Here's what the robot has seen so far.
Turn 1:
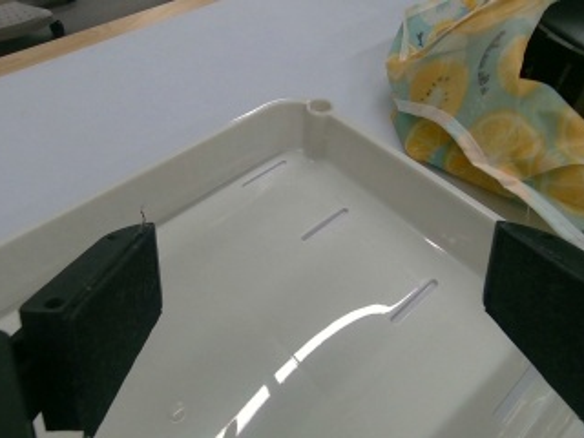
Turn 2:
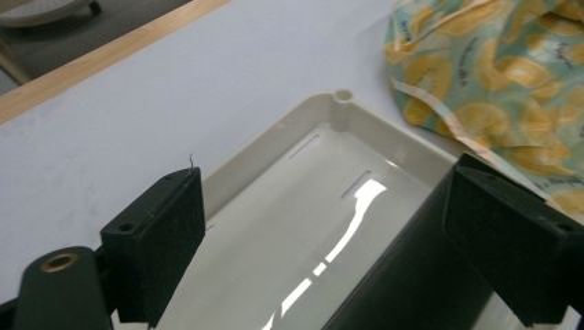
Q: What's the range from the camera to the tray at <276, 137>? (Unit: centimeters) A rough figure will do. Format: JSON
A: {"result_cm": 24}
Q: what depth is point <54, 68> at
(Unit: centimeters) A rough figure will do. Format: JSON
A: {"result_cm": 135}
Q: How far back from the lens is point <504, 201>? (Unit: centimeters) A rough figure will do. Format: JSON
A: {"result_cm": 7}
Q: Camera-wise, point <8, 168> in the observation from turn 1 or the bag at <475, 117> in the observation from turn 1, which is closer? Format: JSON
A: {"result": "bag at <475, 117> in the observation from turn 1"}
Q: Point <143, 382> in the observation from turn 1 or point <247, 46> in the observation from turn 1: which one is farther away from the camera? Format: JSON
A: {"result": "point <247, 46> in the observation from turn 1"}
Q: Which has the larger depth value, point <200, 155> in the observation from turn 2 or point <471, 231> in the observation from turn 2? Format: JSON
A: {"result": "point <200, 155> in the observation from turn 2"}
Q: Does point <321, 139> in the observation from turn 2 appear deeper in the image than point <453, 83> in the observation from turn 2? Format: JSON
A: {"result": true}
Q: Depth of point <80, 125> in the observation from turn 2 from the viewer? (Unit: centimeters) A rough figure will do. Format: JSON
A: {"result_cm": 29}
